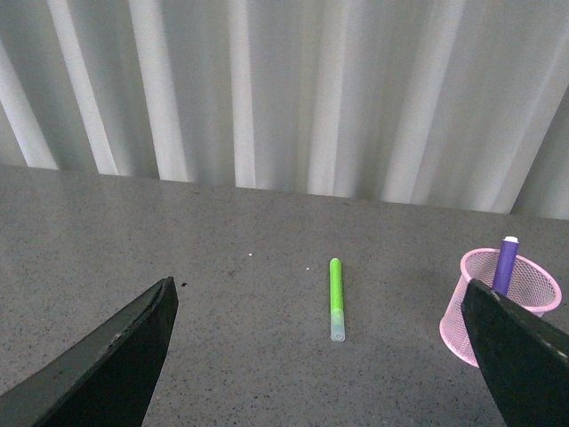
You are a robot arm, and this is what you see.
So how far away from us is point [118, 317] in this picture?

Estimated at 8.0 centimeters.

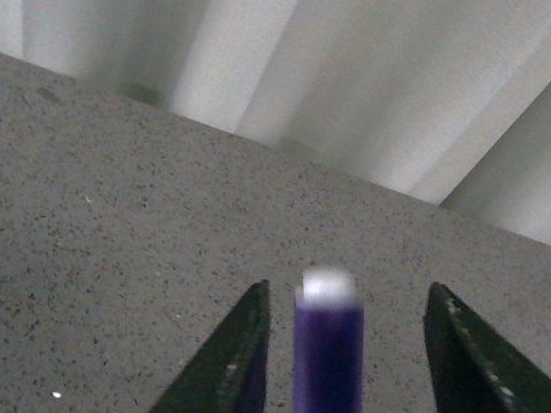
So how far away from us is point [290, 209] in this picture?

Estimated at 35.0 centimeters.

